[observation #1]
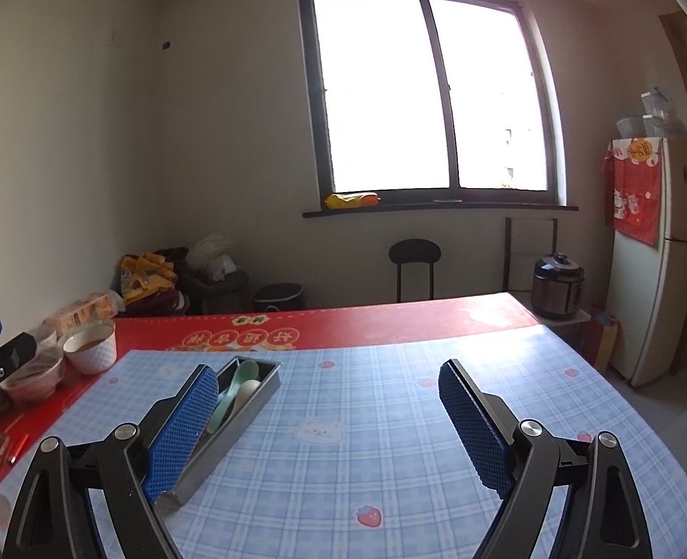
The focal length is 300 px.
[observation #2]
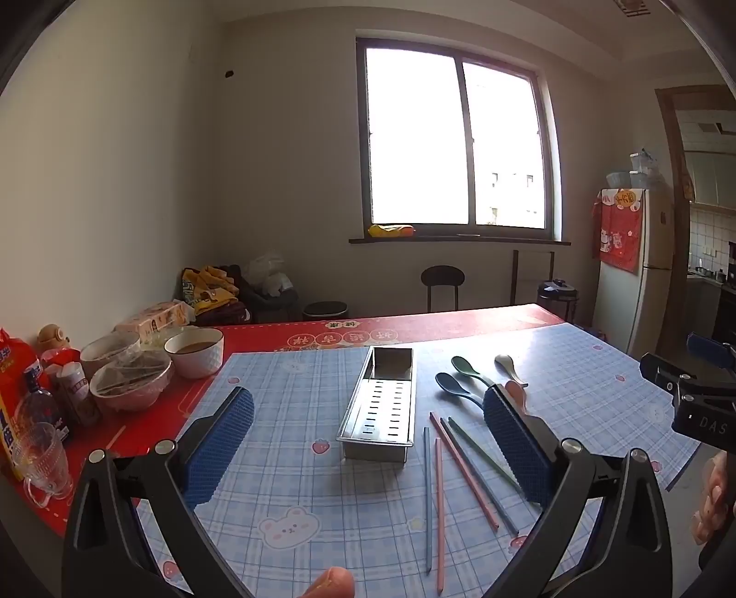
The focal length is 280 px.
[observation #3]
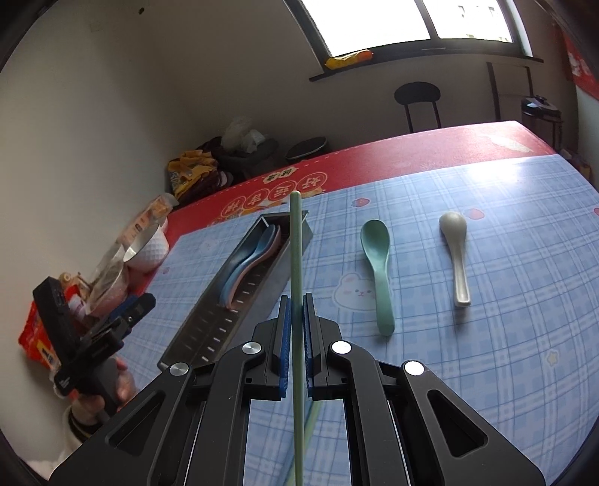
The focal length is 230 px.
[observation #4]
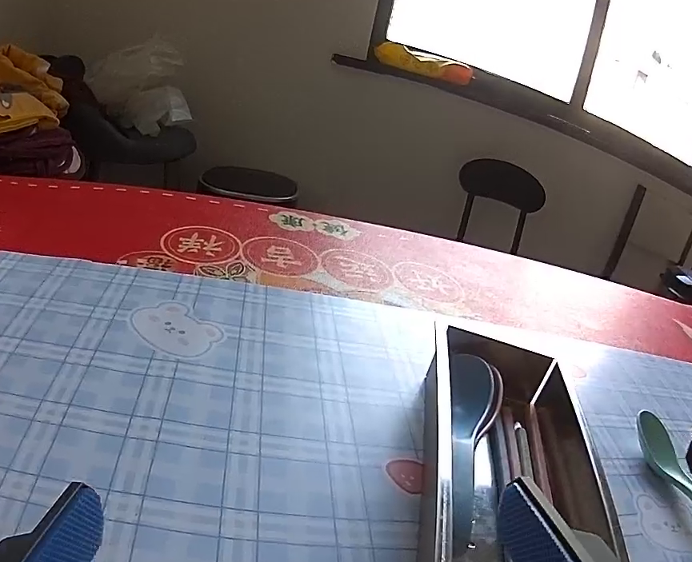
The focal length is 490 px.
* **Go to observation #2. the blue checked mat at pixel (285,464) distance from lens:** 13 in.
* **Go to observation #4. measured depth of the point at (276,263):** 17 in.
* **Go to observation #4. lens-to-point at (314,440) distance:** 10 in.
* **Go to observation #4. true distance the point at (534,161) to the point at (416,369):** 47 in.
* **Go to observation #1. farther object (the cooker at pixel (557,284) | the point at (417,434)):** The cooker at pixel (557,284).
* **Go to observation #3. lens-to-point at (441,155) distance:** 14 in.
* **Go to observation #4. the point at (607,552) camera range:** 3 in.
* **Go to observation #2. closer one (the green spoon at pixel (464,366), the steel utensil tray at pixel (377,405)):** The steel utensil tray.
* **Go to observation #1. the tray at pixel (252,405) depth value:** 16 in.
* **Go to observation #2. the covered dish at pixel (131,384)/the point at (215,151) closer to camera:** The covered dish at pixel (131,384).
